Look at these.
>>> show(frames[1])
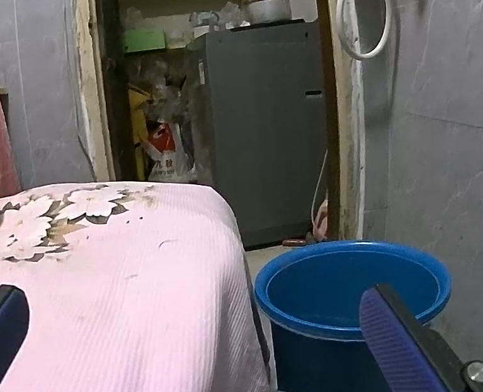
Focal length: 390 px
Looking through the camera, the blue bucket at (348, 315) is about 634 millimetres away.
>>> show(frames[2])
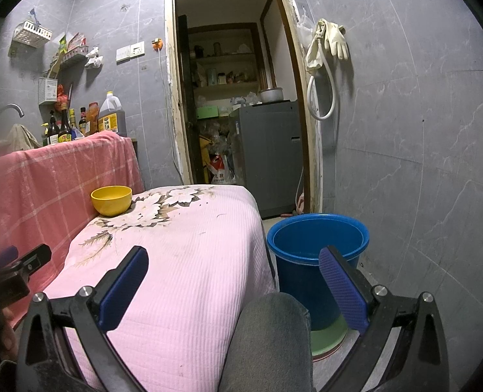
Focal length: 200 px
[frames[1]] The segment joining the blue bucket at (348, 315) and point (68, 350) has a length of 498 millimetres.
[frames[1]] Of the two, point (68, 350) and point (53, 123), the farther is point (53, 123).
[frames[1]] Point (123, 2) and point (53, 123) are 1423 millimetres apart.
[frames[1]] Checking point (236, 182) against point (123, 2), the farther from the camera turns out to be point (123, 2).
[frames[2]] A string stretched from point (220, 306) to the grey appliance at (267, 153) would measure 1245 millimetres.
